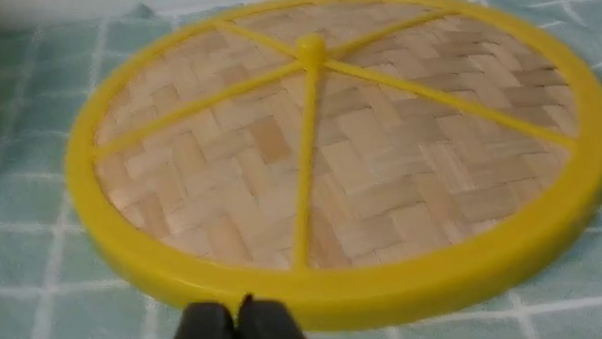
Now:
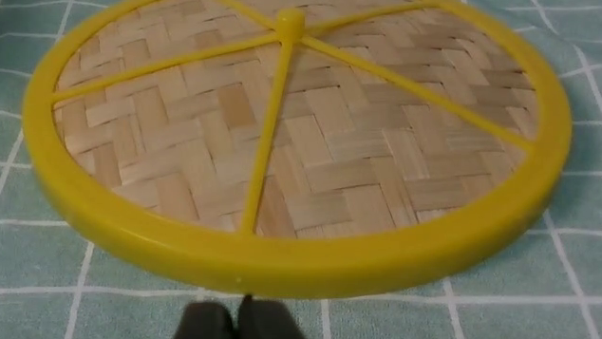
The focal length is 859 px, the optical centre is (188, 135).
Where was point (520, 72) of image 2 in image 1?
[552, 69]
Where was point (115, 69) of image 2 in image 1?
[152, 119]
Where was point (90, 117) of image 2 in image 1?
[130, 169]
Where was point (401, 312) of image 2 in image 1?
[470, 330]
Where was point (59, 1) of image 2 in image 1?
[85, 54]
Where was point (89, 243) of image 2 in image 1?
[149, 298]
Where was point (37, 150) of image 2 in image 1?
[85, 210]
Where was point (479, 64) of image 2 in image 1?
[507, 66]
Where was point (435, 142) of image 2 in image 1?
[479, 153]
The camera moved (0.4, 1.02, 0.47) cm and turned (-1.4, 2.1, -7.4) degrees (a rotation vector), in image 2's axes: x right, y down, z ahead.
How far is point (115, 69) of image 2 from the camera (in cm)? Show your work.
Match in image 1: (152, 119)
Lens distortion: small
Without the rotation = (152, 119) rotated by (1.4, -2.1, 7.4) degrees = (124, 91)
Shift in y = 91 - 69 = 22 px
Pixels from centre = 91 - 135 = -44 px
Depth = (focal length × move down - pixels from centre × move ahead) / shift = (859 × 1.02 - (-44) × 0.47) / 22 = (876.18 - (-20.68)) / 22 = 896.86 / 22 = 40.8 cm
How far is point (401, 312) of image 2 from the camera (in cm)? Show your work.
Match in image 1: (470, 330)
Lens distortion: small
Without the rotation = (470, 330) rotated by (1.4, -2.1, 7.4) degrees = (409, 338)
Shift in y = 338 - 312 = 26 px
Pixels from centre = 338 - 135 = 203 px
Depth = (focal length × move down - pixels from centre × move ahead) / shift = (859 × 1.02 - 203 × 0.47) / 26 = (876.18 - 95.41) / 26 = 780.77 / 26 = 30.0 cm
